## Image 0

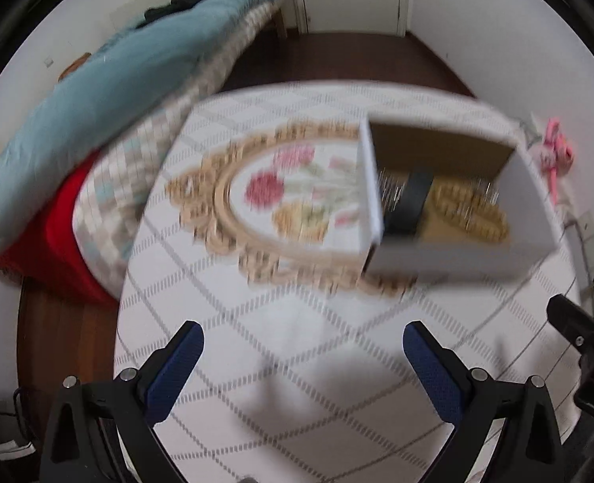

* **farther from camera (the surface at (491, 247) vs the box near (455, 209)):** the box near (455, 209)
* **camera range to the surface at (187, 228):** 243 millimeters
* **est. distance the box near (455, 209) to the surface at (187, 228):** 281 millimeters
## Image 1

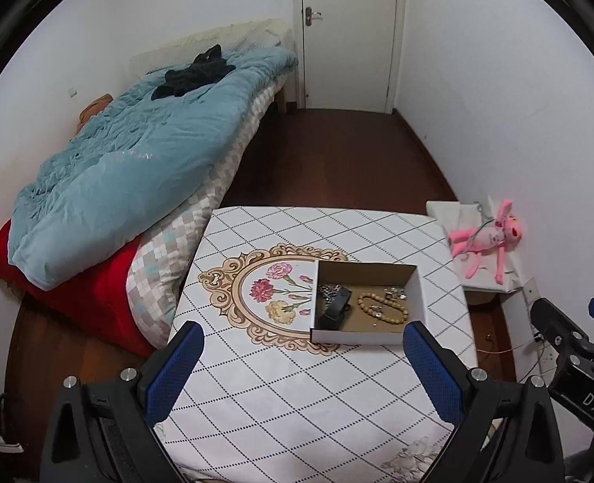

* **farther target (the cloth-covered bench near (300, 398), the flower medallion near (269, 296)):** the flower medallion
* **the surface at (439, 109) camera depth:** 1200 millimeters
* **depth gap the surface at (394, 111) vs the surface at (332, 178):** 660 millimeters
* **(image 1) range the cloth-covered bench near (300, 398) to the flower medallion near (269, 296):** 190 millimeters
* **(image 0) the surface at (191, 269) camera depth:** 222 millimeters
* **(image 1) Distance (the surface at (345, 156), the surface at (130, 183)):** 1363 millimeters
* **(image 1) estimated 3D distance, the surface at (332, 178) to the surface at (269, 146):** 575 millimeters
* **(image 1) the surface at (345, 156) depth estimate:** 1528 millimeters
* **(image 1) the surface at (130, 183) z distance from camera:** 432 millimeters
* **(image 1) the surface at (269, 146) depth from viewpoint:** 1633 millimeters
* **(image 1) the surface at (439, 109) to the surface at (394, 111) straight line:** 941 millimeters
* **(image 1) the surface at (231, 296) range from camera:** 435 millimeters
